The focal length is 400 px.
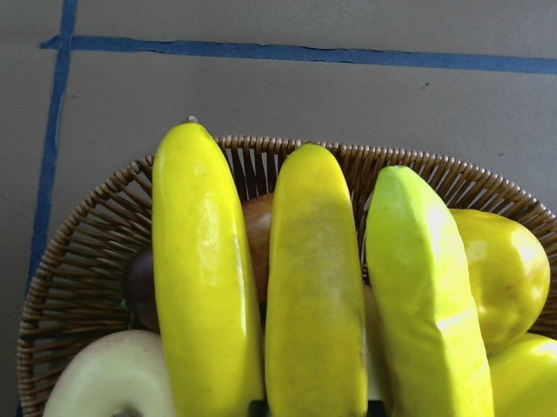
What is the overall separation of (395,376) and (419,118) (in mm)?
171

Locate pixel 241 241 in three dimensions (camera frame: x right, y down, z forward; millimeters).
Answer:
(-16, 14, 165)

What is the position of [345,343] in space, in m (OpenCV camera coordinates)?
(0.023, 0.047, 0.138)

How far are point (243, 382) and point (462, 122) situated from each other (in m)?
0.21

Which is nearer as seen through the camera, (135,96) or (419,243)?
(419,243)

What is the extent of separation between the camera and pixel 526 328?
0.579 ft

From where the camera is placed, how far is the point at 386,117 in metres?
0.26

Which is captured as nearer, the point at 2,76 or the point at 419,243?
the point at 419,243

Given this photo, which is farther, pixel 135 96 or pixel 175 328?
pixel 135 96

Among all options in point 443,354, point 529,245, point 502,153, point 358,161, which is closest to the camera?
point 443,354

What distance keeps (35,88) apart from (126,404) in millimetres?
218

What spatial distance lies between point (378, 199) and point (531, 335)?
11.4 cm

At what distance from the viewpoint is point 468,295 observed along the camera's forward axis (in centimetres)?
14.9

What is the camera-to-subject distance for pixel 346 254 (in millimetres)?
150

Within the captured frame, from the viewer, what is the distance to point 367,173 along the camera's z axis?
0.22 m

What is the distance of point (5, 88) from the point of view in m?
0.27

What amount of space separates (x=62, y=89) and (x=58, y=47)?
0.100 ft

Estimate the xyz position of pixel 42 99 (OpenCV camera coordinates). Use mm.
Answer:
(-161, -73, 272)

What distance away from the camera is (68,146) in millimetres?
268

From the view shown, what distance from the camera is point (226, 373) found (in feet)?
0.48

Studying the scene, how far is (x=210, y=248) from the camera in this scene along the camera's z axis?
15.6 centimetres

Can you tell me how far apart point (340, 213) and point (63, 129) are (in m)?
0.21

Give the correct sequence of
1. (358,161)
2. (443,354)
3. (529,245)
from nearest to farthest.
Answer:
1. (443,354)
2. (529,245)
3. (358,161)
